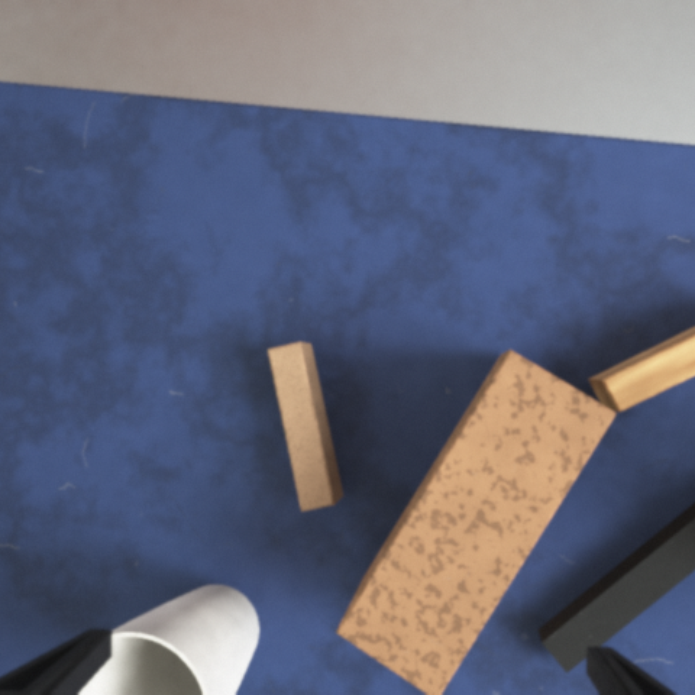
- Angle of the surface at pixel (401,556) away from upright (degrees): 90°
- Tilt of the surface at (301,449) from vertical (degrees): 90°
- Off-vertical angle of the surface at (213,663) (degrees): 4°
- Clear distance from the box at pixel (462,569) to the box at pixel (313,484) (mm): 26 millimetres
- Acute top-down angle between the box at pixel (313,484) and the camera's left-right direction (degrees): 78°
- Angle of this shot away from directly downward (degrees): 10°
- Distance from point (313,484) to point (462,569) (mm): 79 millimetres
